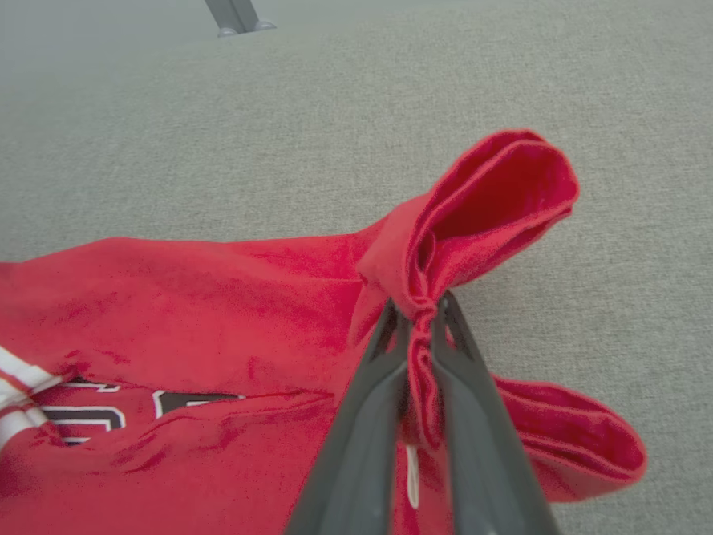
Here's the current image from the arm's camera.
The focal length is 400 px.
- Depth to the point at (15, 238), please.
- Close to 28.0 centimetres.
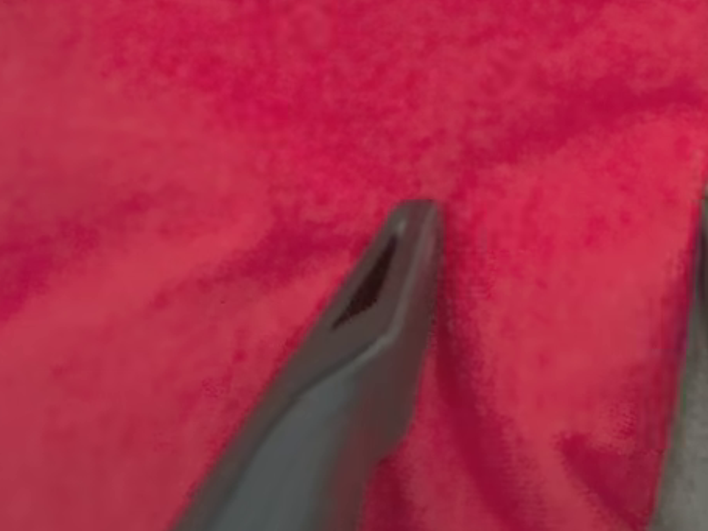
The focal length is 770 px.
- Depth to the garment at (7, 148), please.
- Close to 12.4 centimetres.
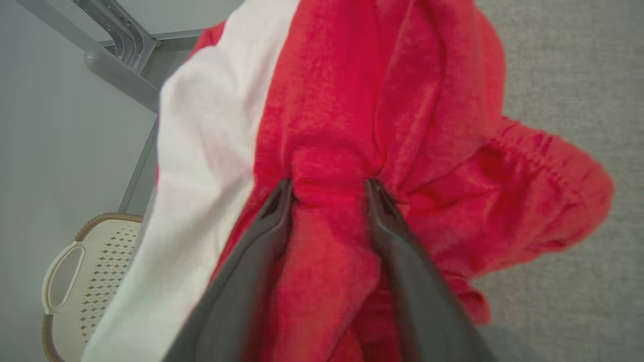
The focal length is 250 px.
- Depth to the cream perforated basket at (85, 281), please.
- Close to 42.5 centimetres.
